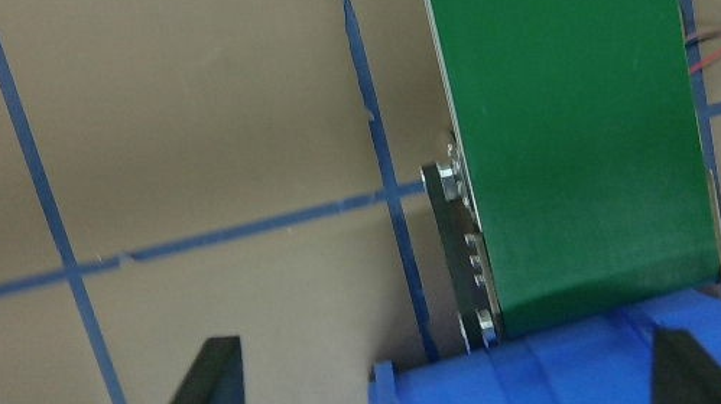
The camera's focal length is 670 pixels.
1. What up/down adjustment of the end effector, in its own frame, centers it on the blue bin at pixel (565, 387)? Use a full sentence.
The up/down move of the end effector in its own frame that lines it up with the blue bin at pixel (565, 387) is 154 millimeters down.
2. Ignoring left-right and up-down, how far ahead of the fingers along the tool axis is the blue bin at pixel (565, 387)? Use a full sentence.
The along-axis distance from the fingertips to the blue bin at pixel (565, 387) works out to 264 millimeters.
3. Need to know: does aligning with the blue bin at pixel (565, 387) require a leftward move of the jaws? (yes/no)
No
